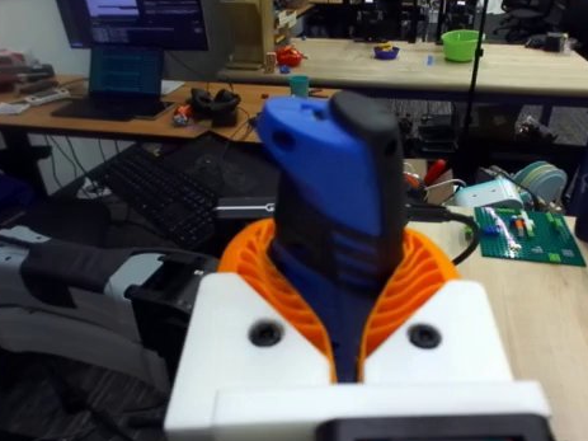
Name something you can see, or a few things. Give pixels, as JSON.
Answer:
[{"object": "blue handle", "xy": [327, 181]}]

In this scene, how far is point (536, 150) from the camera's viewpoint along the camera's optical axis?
7.553 feet

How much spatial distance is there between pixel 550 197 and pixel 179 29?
59.46 inches

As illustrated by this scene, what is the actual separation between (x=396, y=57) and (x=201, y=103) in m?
1.434

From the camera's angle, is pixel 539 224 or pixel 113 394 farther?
pixel 113 394

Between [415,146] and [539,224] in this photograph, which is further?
[415,146]

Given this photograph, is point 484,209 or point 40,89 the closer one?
point 484,209

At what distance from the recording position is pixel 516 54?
2.692m

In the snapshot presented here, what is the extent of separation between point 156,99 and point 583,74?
2097 millimetres

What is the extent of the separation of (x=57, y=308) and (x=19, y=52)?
229.6 centimetres

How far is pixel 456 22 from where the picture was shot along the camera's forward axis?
10.660 feet

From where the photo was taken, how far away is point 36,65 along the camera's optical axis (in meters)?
2.239

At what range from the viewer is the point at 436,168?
1210 mm

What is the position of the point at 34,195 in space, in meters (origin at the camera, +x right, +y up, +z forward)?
(-1.068, 0.107, 2.016)

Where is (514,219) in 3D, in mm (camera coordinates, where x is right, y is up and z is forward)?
(422, 2, 856)

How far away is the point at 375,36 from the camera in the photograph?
312.7 centimetres

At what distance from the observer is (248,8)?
7.622 ft

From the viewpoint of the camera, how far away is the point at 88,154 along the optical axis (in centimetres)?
305.4
